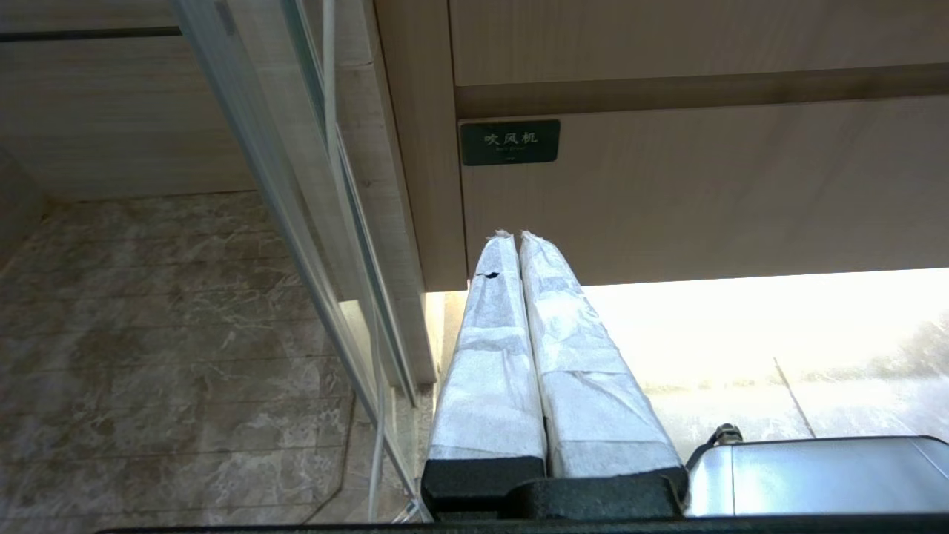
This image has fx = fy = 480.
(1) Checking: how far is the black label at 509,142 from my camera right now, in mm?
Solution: Around 486 millimetres.
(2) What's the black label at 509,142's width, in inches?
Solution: Around 1.8 inches.
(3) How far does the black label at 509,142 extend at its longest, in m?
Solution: Around 0.101 metres.
